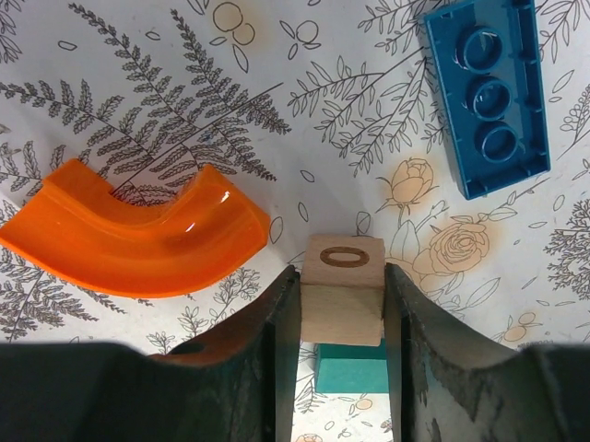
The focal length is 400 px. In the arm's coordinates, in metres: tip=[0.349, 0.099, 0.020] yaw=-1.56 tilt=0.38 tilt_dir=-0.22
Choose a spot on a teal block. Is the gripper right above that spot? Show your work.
Teal block: at (350, 364)
Spot straight below the gripper: (342, 274)
Offset right in the picture ≈ 0.004 m
Offset up in the picture ≈ -0.057 m
Picture right, in the arm's axes = (cos(yaw), sin(yaw)) = (cos(-1.56), sin(-1.56)) = (0.011, -1.000)
Picture up, in the arm's axes = (-sin(yaw), cos(yaw)) = (1.000, 0.011)
Move = offset right · picture right + offset up · picture up = 0.004 · (0.011, -1.000) + (-0.057) · (1.000, 0.011) = (-0.057, -0.005) m
New position = tip + move = (0.349, 0.099) + (-0.057, -0.005) = (0.292, 0.094) m
Distance to move = √((-0.057)² + (-0.005)²) = 0.057 m
Lined up (within 0.02 m)? 0.057 ≥ 0.02, so no
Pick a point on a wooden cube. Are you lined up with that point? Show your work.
Wooden cube: at (342, 275)
Spot straight below the gripper: (342, 274)
Offset right in the picture ≈ 0.000 m
Offset up in the picture ≈ 0.005 m
Picture right, in the arm's axes = (cos(yaw), sin(yaw)) = (cos(-1.56), sin(-1.56)) = (0.011, -1.000)
Picture up, in the arm's axes = (-sin(yaw), cos(yaw)) = (1.000, 0.011)
Move = offset right · picture right + offset up · picture up = 0.000 · (0.011, -1.000) + 0.005 · (1.000, 0.011) = (0.005, 0.000) m
New position = tip + move = (0.349, 0.099) + (0.005, 0.000) = (0.354, 0.099) m
Distance to move = √(0.005² + 0.000²) = 0.005 m
Lined up (within 0.02 m)? 0.005 < 0.02, so yes
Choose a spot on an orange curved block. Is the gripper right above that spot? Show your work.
Orange curved block: at (130, 250)
Spot straight below the gripper: (342, 274)
Offset right in the picture ≈ -0.076 m
Offset up in the picture ≈ 0.012 m
Picture right, in the arm's axes = (cos(yaw), sin(yaw)) = (cos(-1.56), sin(-1.56)) = (0.011, -1.000)
Picture up, in the arm's axes = (-sin(yaw), cos(yaw)) = (1.000, 0.011)
Move = offset right · picture right + offset up · picture up = -0.076 · (0.011, -1.000) + 0.012 · (1.000, 0.011) = (0.011, 0.076) m
New position = tip + move = (0.349, 0.099) + (0.011, 0.076) = (0.360, 0.175) m
Distance to move = √(0.011² + 0.076²) = 0.077 m
Lined up (within 0.02 m)? 0.077 ≥ 0.02, so no
